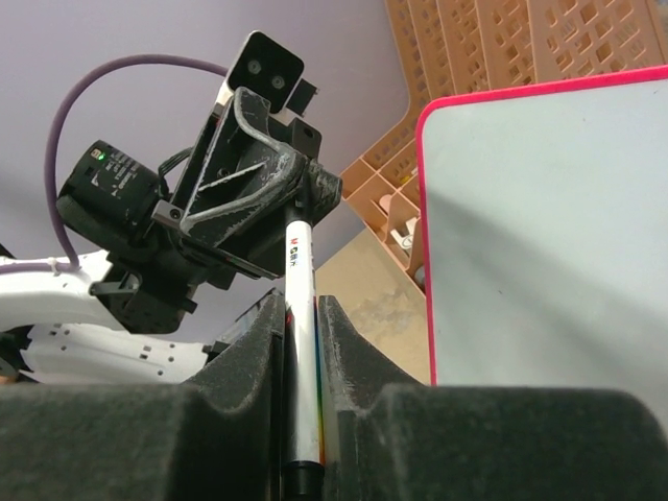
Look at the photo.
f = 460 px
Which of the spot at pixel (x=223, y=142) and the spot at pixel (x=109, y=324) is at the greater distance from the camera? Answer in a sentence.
From the camera's viewpoint, the farther of the spot at pixel (x=223, y=142) and the spot at pixel (x=109, y=324) is the spot at pixel (x=109, y=324).

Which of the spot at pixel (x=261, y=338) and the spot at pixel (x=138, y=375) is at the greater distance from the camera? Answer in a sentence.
From the camera's viewpoint, the farther of the spot at pixel (x=261, y=338) and the spot at pixel (x=138, y=375) is the spot at pixel (x=138, y=375).

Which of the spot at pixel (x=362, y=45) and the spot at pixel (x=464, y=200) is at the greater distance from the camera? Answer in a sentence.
From the camera's viewpoint, the farther of the spot at pixel (x=362, y=45) and the spot at pixel (x=464, y=200) is the spot at pixel (x=362, y=45).

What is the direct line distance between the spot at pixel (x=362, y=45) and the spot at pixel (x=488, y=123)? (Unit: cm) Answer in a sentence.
In the real scene, the spot at pixel (x=362, y=45) and the spot at pixel (x=488, y=123) are separated by 46.3 cm, point to point.

